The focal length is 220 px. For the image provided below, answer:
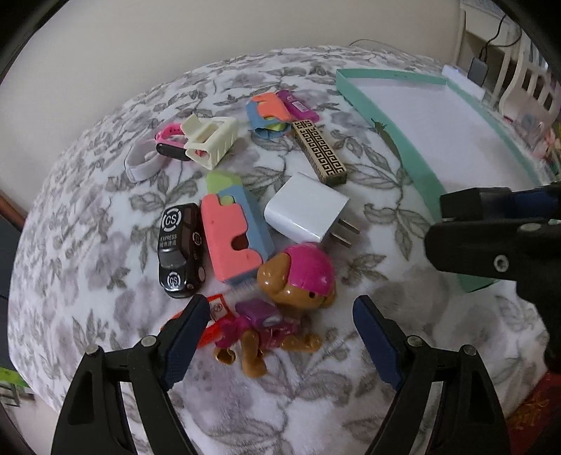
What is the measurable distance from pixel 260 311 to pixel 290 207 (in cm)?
6.6

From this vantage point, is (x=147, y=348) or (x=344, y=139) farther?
(x=344, y=139)

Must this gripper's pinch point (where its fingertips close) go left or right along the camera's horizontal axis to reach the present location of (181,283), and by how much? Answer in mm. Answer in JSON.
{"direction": "left", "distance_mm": 66}

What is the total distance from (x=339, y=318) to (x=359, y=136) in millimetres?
174

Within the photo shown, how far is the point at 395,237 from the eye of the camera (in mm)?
142

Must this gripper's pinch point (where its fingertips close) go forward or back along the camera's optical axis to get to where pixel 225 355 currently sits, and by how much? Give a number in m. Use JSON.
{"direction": "back", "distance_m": 0.027}

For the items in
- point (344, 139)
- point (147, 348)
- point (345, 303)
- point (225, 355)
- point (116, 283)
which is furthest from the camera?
point (344, 139)

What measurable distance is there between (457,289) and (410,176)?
10.4cm

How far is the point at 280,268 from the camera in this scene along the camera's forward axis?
10.6 centimetres

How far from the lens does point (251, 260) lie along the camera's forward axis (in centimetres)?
12.8

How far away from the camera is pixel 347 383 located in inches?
4.17

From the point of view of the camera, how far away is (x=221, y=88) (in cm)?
27.8

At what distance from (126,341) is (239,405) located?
0.351 ft

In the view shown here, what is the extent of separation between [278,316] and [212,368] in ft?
0.220

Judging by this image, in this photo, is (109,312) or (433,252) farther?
(109,312)

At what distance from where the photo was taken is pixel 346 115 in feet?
0.683

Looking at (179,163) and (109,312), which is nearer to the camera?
(109,312)

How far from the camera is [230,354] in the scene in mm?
104

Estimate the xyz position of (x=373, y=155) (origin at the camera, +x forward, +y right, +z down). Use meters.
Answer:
(0.178, 0.088, -0.080)

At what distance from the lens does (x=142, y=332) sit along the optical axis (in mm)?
134

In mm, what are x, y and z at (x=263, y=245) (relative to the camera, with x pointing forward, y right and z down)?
(133, -10, 3)

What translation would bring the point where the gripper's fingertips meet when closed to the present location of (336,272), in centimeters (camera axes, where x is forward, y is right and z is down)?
(0.8, 3.8, -1.4)

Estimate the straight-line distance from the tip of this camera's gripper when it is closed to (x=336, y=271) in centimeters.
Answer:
4.1

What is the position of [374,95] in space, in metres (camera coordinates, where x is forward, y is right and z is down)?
(0.221, 0.127, -0.196)

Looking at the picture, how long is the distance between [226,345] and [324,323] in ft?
0.202

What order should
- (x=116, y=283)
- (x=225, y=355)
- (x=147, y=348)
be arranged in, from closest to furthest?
(x=147, y=348)
(x=225, y=355)
(x=116, y=283)

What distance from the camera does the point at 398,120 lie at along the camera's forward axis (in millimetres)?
195
